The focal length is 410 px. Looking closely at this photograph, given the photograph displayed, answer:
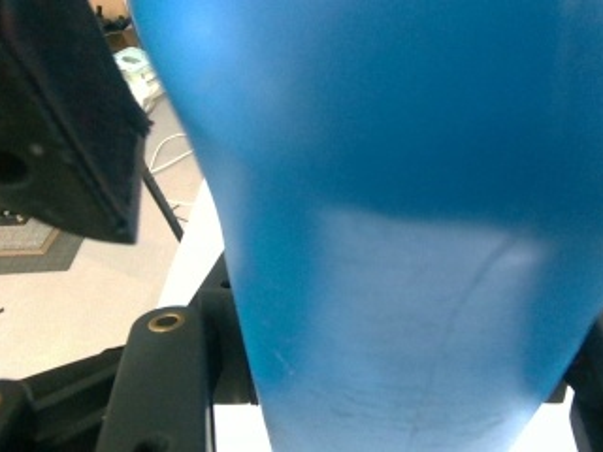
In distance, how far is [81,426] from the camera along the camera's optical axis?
6.5 cm

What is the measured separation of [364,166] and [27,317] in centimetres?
138.6

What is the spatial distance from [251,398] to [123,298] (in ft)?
4.026

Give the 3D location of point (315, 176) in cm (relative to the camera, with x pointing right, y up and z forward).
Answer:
(0.1, 0.5, 4.1)

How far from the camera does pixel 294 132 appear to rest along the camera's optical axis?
0.127 ft

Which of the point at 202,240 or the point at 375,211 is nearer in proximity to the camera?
the point at 375,211

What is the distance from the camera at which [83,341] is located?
3.620 ft

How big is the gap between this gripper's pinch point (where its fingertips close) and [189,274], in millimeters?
306

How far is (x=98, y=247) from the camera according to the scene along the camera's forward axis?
53.28 inches

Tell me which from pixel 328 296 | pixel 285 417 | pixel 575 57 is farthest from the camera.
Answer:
pixel 285 417

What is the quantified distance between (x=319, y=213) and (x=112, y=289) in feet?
4.313

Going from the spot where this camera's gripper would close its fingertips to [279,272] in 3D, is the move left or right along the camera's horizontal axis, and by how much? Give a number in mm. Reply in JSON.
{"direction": "left", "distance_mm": 20}

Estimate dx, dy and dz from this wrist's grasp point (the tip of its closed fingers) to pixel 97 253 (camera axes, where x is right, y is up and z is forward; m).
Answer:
(-0.655, -0.079, 1.222)

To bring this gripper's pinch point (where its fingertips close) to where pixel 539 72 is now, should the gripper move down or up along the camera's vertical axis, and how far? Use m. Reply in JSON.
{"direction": "up", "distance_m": 0.019}

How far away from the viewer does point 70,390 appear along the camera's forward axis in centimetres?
6.7

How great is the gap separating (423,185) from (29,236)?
1.648 metres

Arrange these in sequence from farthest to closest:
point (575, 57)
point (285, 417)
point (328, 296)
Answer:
point (285, 417) → point (328, 296) → point (575, 57)

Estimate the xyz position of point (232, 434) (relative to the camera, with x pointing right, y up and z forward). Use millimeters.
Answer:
(-47, -144, 287)

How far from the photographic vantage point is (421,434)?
0.236 feet

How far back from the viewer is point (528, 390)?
0.217ft

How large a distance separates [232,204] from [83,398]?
4.3cm

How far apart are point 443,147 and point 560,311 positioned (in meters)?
0.031

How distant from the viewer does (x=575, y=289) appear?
47 mm

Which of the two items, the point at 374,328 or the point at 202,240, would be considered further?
the point at 202,240

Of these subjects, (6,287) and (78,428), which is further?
(6,287)

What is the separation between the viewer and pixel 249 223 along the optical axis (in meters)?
0.050

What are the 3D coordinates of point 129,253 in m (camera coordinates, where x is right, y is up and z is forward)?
(-0.535, -0.085, 1.321)
